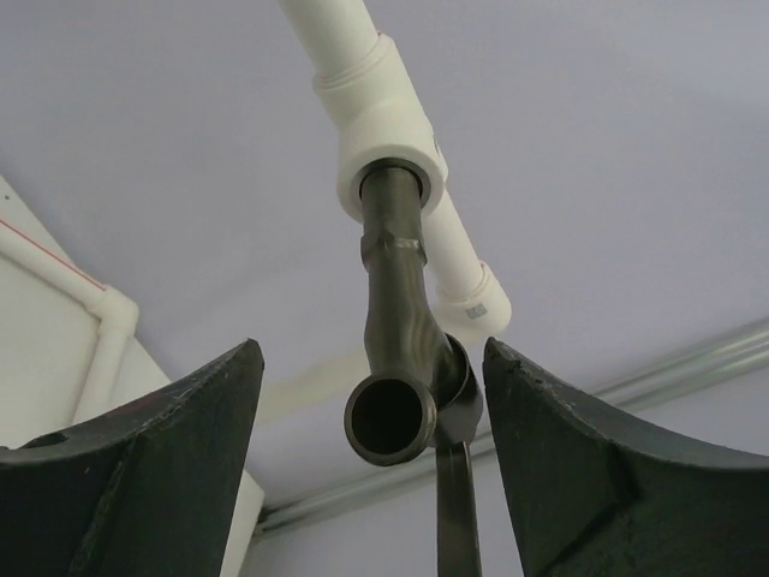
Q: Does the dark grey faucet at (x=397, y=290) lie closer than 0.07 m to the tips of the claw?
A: Yes.
